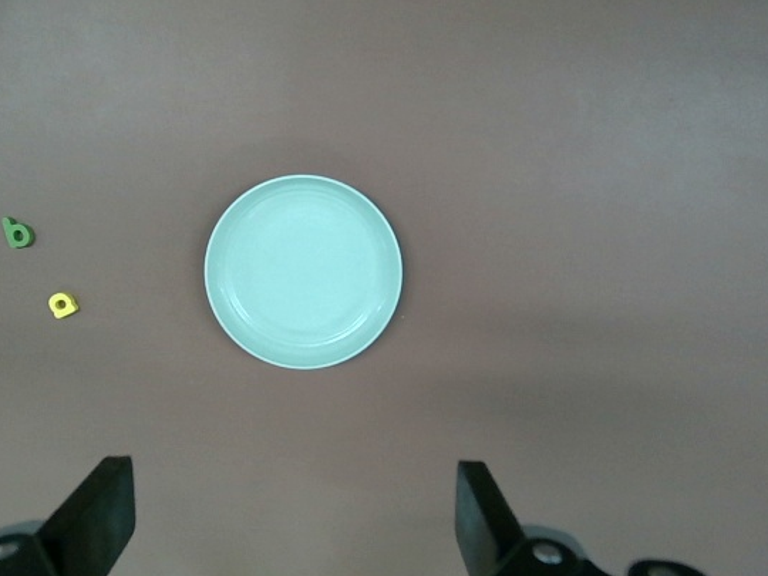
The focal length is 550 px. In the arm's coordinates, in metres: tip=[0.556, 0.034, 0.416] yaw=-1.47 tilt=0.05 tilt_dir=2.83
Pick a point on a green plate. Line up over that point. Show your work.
Green plate: pixel (302, 272)
Spot straight below the gripper: (329, 267)
Offset right in the picture ≈ -0.029 m
Offset up in the picture ≈ -0.005 m
Picture right, in the arm's axes = (cos(yaw), sin(yaw)) = (cos(-1.47), sin(-1.47)) = (0.101, -0.995)
Picture up, in the arm's axes = (-sin(yaw), cos(yaw)) = (0.995, 0.101)
Move = offset right × picture right + offset up × picture up = -0.029 × (0.101, -0.995) + (-0.005) × (0.995, 0.101) = (-0.008, 0.028) m
Goal = tip + move = (0.556, 0.034) + (-0.008, 0.028) = (0.548, 0.062) m
Length of the move = √((-0.008)² + 0.028²) = 0.029 m
Lined up to begin with (within 0.02 m)? 0.029 ≥ 0.02, so no
